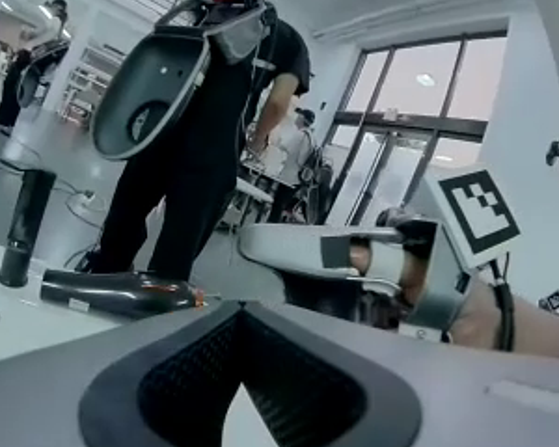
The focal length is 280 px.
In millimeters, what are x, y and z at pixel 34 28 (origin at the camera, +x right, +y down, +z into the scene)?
(-2447, -1879, 1740)

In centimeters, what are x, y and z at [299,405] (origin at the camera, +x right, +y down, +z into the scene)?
(0.7, 5.8, 8.6)

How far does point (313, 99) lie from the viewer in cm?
573.0

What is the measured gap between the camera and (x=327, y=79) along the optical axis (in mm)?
5620

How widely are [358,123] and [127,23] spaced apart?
184.80 inches

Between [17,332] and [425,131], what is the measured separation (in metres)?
4.800

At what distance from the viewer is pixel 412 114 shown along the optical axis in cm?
421.1

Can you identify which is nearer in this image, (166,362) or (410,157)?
(166,362)

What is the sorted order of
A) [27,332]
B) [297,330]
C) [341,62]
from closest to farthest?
[297,330] → [27,332] → [341,62]

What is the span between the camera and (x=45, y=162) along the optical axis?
1.909 m

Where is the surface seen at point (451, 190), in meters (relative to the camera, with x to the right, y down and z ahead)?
(0.110, -0.017, 0.169)

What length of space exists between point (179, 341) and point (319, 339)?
0.138 ft

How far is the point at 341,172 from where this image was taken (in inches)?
198.83

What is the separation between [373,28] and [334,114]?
1.947 metres

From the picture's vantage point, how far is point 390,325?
7.13 inches

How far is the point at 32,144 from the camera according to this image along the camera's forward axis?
2.042m

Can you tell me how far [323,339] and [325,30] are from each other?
6807mm

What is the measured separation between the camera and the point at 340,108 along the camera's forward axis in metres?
5.561

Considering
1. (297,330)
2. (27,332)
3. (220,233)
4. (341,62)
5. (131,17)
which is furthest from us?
(341,62)

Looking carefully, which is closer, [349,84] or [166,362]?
[166,362]

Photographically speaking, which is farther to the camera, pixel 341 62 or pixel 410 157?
pixel 341 62

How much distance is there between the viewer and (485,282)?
7.10 inches

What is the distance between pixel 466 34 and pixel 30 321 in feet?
18.630
